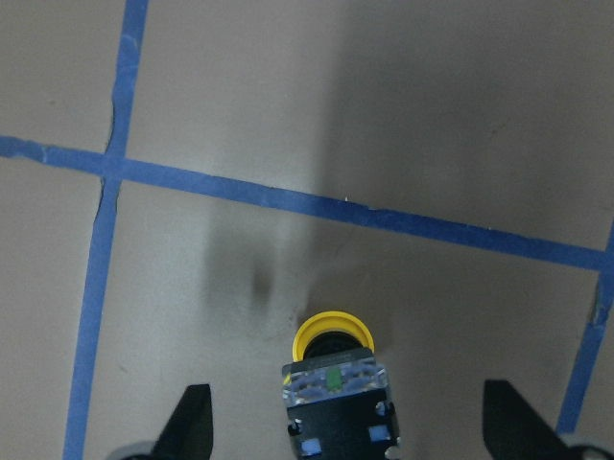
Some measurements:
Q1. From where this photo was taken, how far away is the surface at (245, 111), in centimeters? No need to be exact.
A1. Looks like 20 cm.

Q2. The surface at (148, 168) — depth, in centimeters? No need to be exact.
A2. I'd say 21 cm.

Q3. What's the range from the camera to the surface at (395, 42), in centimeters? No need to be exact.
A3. About 20 cm from the camera.

